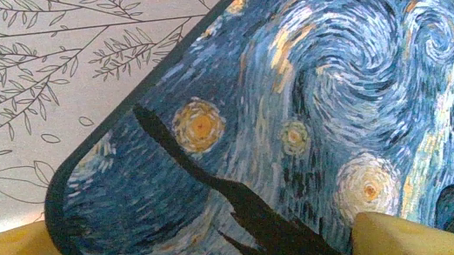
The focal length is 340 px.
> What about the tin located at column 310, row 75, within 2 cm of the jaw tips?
no
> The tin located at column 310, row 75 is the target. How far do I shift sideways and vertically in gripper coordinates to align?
right 2.9 cm and up 3.9 cm
